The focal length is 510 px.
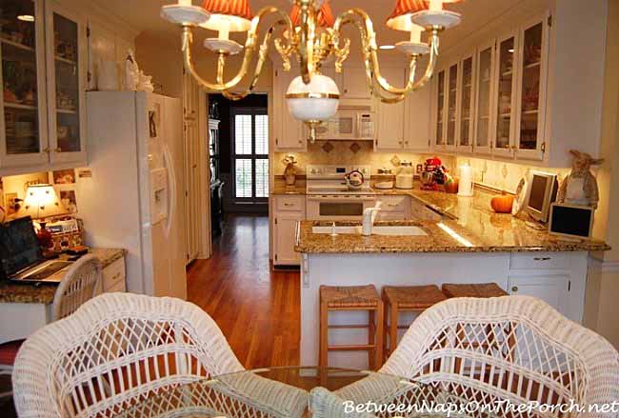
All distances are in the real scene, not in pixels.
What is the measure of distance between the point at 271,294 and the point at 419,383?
3505mm

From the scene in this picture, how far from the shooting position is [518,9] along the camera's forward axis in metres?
3.51

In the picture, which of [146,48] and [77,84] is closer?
[77,84]

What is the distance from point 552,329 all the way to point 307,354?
5.88 feet

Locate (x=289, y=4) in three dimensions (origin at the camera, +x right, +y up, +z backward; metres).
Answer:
(-0.14, 1.45, -3.58)

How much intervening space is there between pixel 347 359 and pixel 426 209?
7.62 feet

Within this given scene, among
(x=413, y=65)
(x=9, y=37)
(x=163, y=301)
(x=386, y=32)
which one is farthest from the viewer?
(x=386, y=32)

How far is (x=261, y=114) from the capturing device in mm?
10195

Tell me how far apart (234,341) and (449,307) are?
2.46 meters

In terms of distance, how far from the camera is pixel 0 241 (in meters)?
2.80

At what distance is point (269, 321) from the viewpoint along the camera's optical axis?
4363 mm

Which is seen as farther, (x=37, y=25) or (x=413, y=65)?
(x=37, y=25)

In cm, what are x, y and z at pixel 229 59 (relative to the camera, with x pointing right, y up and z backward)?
(-93, 173, -586)

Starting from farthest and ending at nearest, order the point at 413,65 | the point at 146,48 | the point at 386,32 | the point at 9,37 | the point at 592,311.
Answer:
the point at 146,48
the point at 386,32
the point at 592,311
the point at 9,37
the point at 413,65

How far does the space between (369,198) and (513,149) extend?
2.25 metres

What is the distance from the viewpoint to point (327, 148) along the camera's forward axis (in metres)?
6.41

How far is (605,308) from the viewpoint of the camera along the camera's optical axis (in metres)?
3.20

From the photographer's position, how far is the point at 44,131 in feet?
10.0

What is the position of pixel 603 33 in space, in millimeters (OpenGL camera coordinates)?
(1864, 1112, -3209)

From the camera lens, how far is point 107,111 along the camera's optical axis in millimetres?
3570

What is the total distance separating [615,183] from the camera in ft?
10.2

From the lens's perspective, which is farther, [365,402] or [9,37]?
[9,37]

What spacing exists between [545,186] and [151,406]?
303 centimetres
